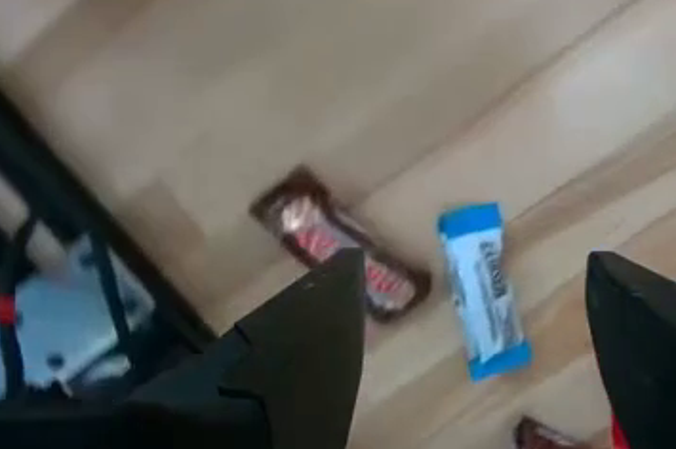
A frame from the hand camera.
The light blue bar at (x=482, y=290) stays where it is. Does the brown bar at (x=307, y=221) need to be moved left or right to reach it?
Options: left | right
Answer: right
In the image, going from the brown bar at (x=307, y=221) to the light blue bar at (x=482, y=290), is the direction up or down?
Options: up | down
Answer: down
